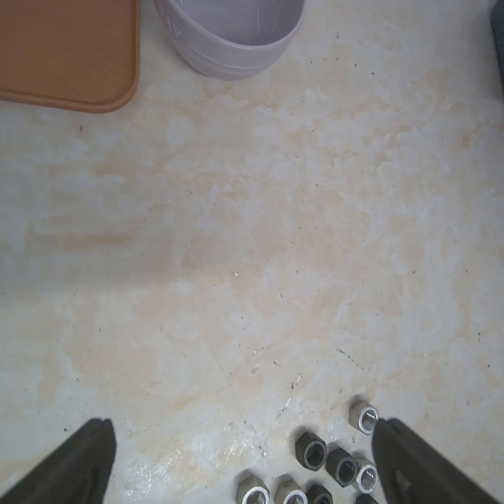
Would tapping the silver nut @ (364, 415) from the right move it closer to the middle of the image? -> Yes.
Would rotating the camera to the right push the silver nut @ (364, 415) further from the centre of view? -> No.
